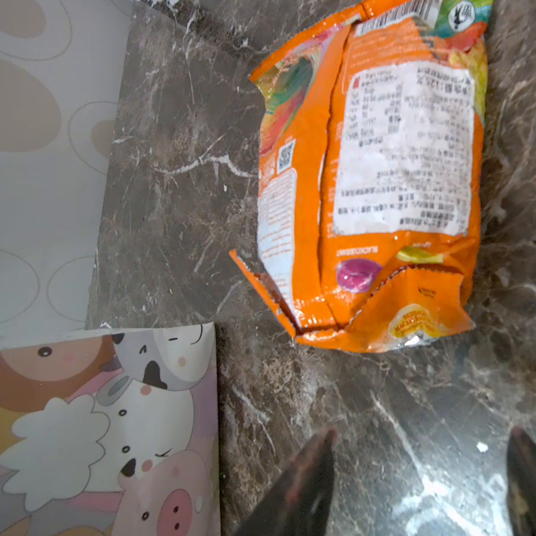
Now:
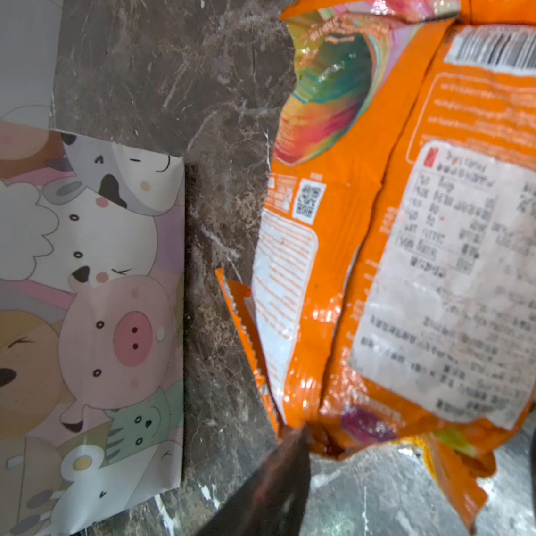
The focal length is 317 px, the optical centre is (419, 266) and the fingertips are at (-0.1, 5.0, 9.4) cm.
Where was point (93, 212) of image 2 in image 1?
[138, 402]
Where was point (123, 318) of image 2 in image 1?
[166, 501]
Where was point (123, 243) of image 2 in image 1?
[164, 425]
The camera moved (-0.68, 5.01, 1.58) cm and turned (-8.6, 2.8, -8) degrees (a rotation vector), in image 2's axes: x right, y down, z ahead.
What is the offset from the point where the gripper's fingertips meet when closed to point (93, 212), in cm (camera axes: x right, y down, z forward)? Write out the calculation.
Match in image 1: (138, 402)
Lens distortion: small, but non-square pixels can throw off triangulation
Estimated depth ≈ 17.0 cm
Right of the camera ≈ -17.6 cm
Down from the camera ≈ -2.8 cm
From the fingertips = (right, down, depth) - fingertips = (-17.6, -2.8, 17.0) - (-0.1, 5.0, 9.4) = (-17.5, -7.8, 7.6) cm
If I closed now, would that point be between the fingertips? no
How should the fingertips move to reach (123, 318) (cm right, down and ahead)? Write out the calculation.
Match in image 1: (166, 501)
Lens distortion: small, but non-square pixels can throw off triangulation
Estimated depth ≈ 17.5 cm
Right of the camera ≈ -16.4 cm
Down from the camera ≈ 2.7 cm
From the fingertips = (right, down, depth) - fingertips = (-16.4, 2.7, 17.5) - (-0.1, 5.0, 9.4) = (-16.3, -2.3, 8.1) cm
If I closed now, would that point be between the fingertips? no
